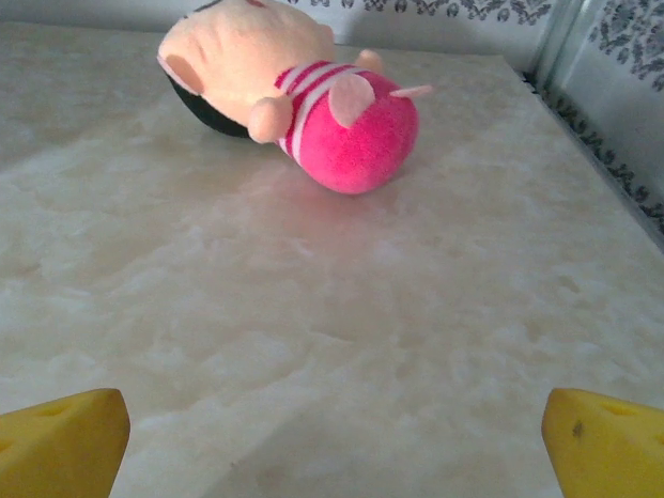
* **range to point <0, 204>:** 253mm.
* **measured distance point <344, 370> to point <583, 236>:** 194mm.
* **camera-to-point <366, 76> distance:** 258mm.
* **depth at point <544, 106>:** 417mm.
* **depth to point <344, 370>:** 196mm.
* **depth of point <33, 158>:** 286mm.
